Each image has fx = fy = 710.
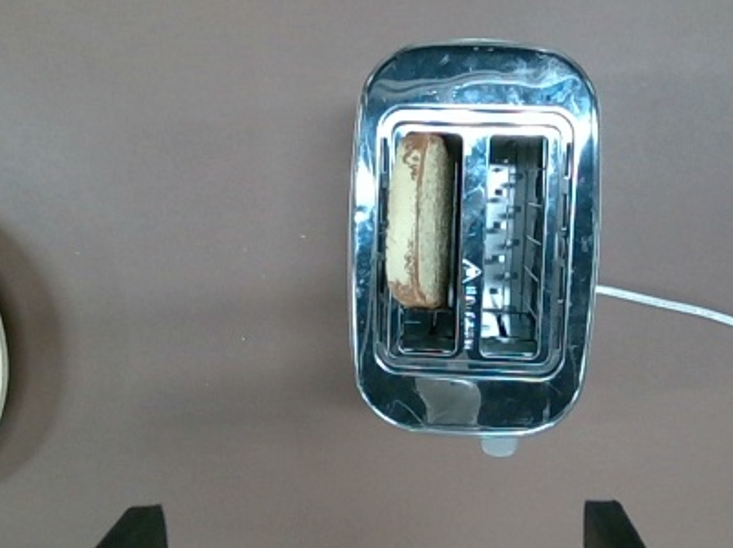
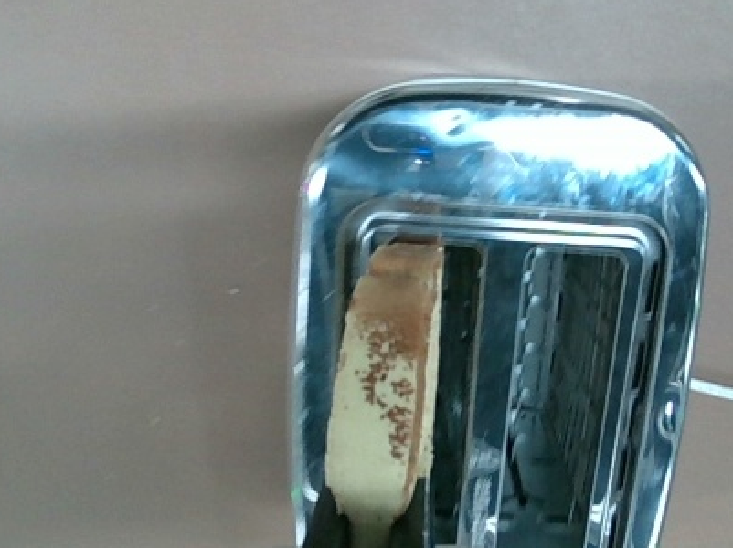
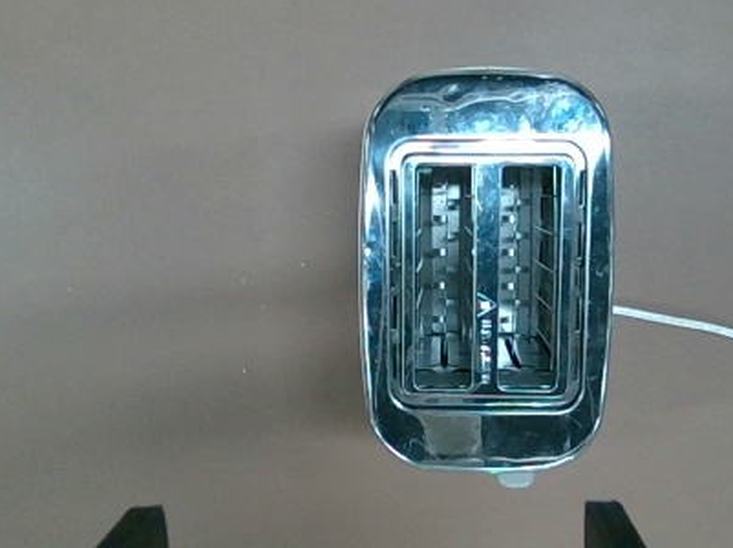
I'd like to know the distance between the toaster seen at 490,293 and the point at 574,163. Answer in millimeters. About 91 mm.
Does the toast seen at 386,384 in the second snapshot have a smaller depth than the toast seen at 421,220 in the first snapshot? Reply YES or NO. YES.
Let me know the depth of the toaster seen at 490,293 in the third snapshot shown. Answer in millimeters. About 416 mm.
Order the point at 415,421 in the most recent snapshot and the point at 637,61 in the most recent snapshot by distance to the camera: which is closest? The point at 415,421 in the most recent snapshot.
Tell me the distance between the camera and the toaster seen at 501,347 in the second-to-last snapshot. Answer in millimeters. About 256 mm.
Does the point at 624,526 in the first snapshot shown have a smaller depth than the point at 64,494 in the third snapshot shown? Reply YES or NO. YES.
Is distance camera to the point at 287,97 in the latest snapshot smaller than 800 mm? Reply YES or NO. YES.
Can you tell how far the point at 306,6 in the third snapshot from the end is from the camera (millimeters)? About 599 mm.
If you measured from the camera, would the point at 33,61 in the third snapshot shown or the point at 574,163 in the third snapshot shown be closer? The point at 574,163 in the third snapshot shown.
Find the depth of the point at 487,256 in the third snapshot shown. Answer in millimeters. About 413 mm.
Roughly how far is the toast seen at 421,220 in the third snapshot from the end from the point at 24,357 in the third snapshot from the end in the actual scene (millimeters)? About 445 mm.
